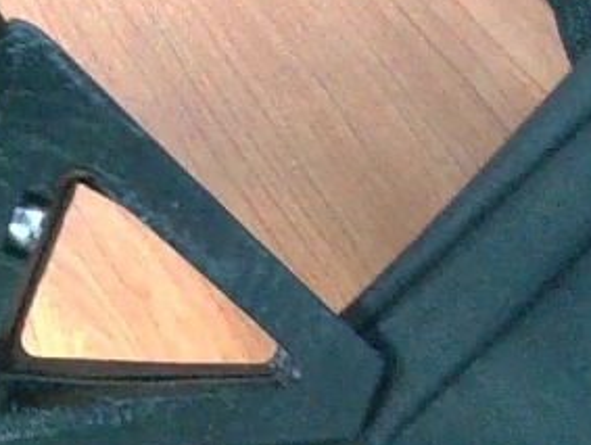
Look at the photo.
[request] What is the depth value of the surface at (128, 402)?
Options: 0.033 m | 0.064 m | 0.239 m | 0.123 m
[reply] 0.123 m
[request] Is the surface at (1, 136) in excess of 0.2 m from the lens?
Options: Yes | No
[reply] No
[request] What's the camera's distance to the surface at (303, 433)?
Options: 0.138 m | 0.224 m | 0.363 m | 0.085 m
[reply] 0.138 m
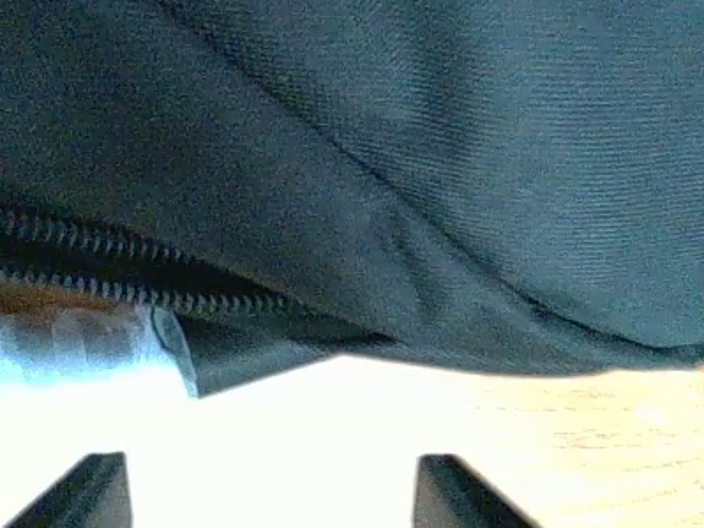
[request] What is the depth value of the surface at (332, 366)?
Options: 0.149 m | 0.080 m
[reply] 0.149 m
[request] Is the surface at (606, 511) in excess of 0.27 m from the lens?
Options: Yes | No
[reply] No
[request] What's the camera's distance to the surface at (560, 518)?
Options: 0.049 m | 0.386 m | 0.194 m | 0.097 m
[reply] 0.194 m
